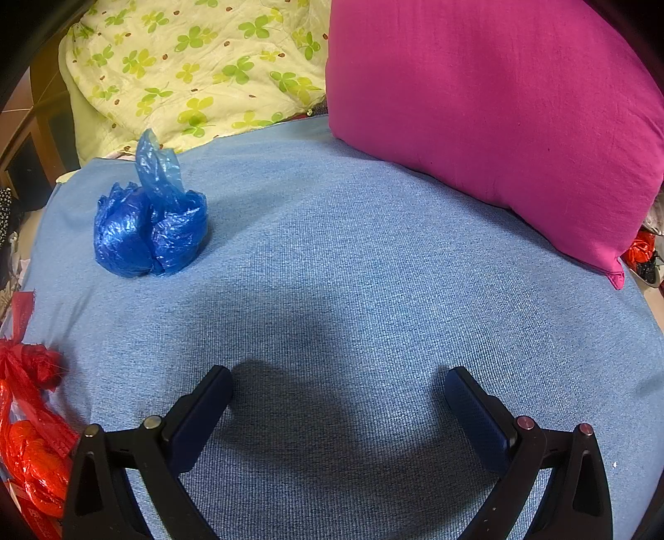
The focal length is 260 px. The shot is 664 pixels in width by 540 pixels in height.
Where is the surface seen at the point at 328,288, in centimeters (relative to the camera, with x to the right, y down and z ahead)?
(-0.4, -0.2, 13.2)

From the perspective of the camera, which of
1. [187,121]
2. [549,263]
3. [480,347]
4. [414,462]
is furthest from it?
[187,121]

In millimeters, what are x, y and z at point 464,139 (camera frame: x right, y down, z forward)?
(88, -105, 136)

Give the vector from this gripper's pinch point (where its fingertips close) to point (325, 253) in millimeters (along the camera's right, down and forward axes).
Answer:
(-7, -59, 17)

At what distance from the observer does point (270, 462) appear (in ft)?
0.274

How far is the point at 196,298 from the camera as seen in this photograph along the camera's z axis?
0.432 ft

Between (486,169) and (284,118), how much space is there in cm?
55.1

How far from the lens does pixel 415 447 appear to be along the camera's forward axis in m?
0.085

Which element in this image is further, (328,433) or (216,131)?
(216,131)

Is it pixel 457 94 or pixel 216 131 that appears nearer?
pixel 457 94

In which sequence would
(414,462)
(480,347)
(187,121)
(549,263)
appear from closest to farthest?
(414,462) → (480,347) → (549,263) → (187,121)

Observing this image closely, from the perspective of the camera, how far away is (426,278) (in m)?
0.134

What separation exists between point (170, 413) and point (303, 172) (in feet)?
0.722

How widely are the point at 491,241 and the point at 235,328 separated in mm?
169

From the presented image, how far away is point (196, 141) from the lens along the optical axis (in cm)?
46.1

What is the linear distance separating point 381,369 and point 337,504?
61mm

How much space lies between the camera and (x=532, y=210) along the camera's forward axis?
13.5 centimetres

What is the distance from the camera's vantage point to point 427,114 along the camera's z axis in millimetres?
143

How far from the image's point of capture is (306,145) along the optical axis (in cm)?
29.1

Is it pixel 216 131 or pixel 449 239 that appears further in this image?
pixel 216 131

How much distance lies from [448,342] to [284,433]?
0.276ft

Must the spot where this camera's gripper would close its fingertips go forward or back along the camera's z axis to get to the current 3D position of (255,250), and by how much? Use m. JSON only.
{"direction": "forward", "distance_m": 0.021}

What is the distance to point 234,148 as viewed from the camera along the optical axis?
1.073 feet

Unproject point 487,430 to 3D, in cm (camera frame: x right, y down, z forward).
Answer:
(4.9, 4.5, 6.4)

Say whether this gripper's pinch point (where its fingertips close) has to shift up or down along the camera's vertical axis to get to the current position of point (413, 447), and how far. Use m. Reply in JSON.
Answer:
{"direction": "down", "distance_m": 0.025}

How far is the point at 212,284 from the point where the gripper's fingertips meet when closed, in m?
0.084

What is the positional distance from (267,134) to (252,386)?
42.5 centimetres
